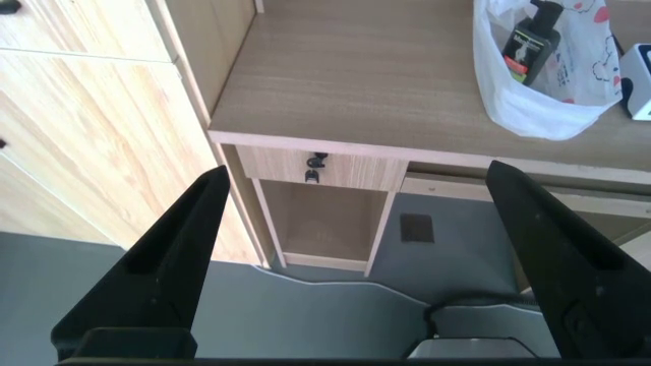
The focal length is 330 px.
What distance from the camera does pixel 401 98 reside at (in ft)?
1.797

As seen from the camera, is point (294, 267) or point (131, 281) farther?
point (294, 267)

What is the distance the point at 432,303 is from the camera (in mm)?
1063

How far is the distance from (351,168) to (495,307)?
799 millimetres

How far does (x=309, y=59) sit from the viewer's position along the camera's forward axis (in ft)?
1.965

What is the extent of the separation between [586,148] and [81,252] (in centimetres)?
140.8

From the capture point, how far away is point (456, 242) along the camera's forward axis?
1.171 meters

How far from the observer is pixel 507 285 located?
1091 mm

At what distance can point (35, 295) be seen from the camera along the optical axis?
108.4cm

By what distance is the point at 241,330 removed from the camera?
1.021 meters

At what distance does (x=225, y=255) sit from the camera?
98.9cm

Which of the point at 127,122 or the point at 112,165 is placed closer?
the point at 127,122

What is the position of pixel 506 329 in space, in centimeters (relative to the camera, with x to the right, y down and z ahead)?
(55.2, 41.9, 102.6)

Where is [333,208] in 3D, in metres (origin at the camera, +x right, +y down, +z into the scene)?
(0.031, 0.058, 1.090)

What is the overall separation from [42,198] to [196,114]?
1.955 ft

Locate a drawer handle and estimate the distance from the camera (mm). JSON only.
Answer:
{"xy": [316, 164], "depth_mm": 537}

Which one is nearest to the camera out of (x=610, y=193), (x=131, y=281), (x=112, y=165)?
(x=131, y=281)

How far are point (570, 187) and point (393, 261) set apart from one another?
0.638 m
